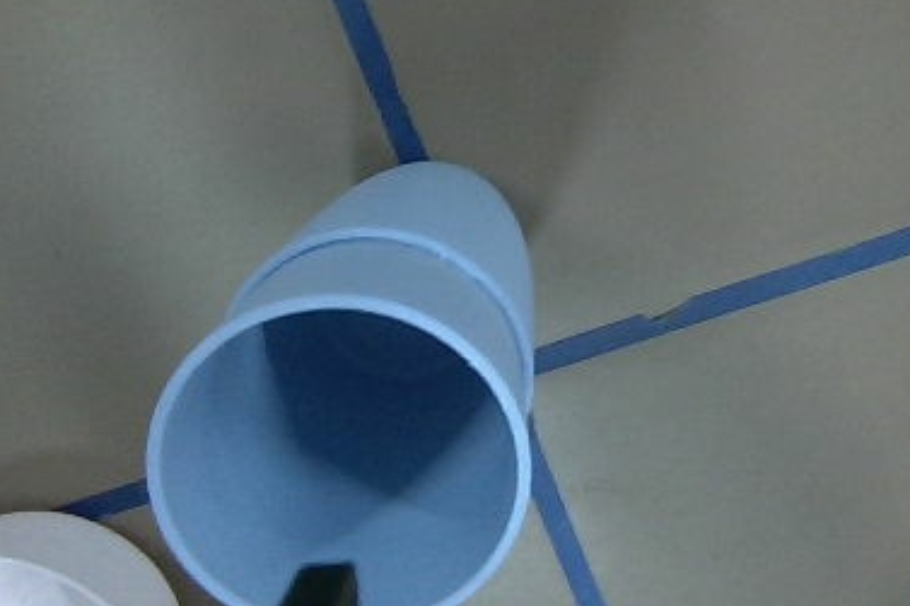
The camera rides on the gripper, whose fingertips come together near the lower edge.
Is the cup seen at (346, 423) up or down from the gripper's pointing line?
down
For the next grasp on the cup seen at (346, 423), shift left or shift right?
left
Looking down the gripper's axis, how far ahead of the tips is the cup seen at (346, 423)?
around 6.4 inches
